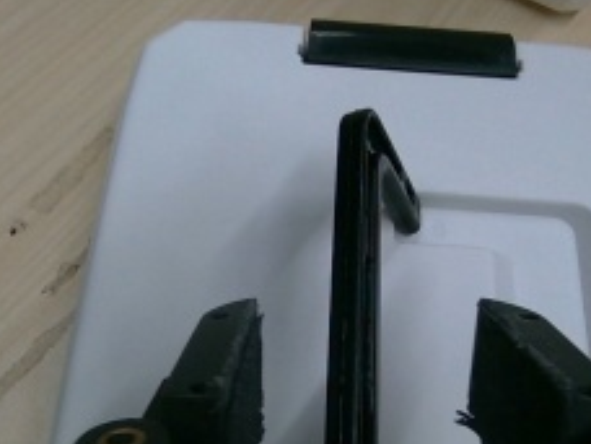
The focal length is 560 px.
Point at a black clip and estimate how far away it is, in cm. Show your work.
Pixel: (410, 45)
Opposite edges: (305, 41), (517, 57)
Size in the image = √((517 − 305)² + (57 − 41)²) = 213 px
True size ≈ 6.8 cm
Depth = focal length × true size / size in the image = 560 × 6.8 / 213 = 17.9 cm
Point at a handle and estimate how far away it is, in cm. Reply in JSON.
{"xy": [356, 318], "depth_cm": 10.6}
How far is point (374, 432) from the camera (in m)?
0.103
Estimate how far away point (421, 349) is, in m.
0.148
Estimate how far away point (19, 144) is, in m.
0.194
